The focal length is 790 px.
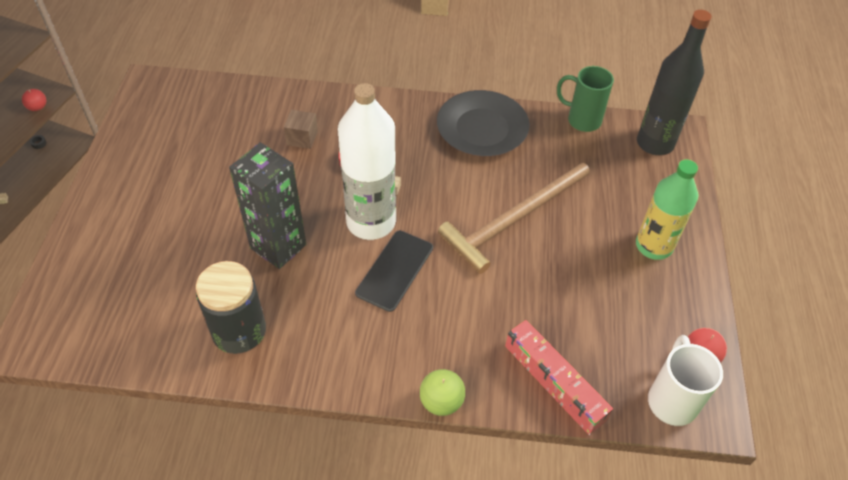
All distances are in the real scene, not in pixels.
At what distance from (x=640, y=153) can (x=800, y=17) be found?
2.067 metres

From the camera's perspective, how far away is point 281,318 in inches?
51.14

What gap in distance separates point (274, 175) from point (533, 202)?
1.578ft

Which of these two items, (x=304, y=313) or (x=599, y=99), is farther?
(x=599, y=99)

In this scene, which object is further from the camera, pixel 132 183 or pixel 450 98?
pixel 450 98

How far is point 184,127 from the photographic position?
155.2cm

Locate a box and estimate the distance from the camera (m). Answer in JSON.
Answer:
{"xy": [558, 377], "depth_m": 1.195}

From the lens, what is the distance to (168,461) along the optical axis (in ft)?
6.603

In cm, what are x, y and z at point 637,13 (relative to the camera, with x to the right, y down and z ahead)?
(84.6, -89.7, 314.4)

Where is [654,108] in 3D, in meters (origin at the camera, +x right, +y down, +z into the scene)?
(0.425, -0.242, 1.463)

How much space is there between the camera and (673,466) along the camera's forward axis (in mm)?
2035

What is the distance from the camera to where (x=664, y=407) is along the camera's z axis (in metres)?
1.181

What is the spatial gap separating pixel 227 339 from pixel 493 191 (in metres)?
0.556

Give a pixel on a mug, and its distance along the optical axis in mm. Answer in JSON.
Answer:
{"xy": [587, 98], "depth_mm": 1503}

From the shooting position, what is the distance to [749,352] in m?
2.239

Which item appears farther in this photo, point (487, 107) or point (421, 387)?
point (487, 107)

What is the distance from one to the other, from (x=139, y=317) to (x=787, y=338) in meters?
1.799

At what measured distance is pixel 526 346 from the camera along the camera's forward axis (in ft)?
4.022

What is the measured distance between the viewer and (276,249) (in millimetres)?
1312
